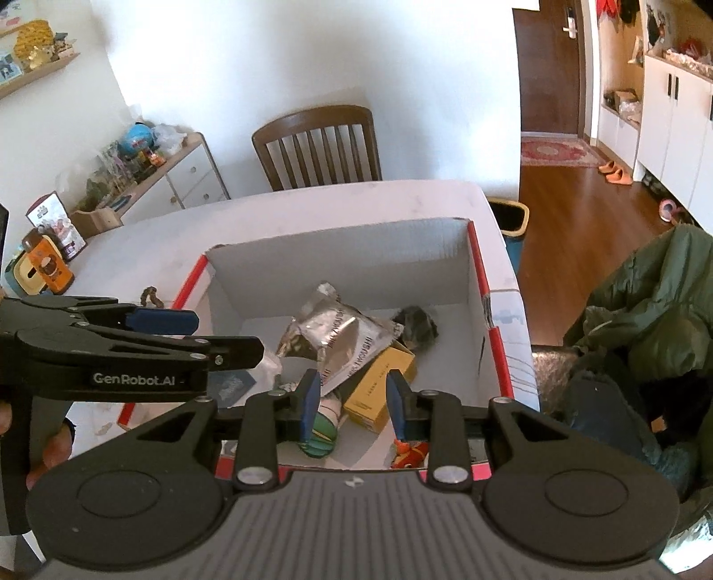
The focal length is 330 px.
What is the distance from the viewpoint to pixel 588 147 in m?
2.057

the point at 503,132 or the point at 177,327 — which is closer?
the point at 177,327

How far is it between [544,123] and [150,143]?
9.315ft

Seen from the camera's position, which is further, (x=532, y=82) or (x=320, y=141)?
(x=532, y=82)

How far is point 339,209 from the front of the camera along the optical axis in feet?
1.796

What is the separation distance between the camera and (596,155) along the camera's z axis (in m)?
1.952

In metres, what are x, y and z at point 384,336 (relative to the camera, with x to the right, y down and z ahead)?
(0.027, 0.034, 0.292)

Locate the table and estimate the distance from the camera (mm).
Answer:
[312,214], 554 mm

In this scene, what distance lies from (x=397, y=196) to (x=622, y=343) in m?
0.500

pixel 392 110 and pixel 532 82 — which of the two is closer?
pixel 392 110

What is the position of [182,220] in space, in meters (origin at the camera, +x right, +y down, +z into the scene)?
(-0.396, -0.179, 0.690)

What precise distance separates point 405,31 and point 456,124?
1.326 ft

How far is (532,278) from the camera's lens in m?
1.324

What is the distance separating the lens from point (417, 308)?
1.095 ft

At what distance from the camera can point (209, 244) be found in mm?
574

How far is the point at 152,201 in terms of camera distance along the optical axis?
0.975m

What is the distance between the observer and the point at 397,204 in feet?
1.717

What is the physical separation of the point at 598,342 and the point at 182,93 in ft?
5.368
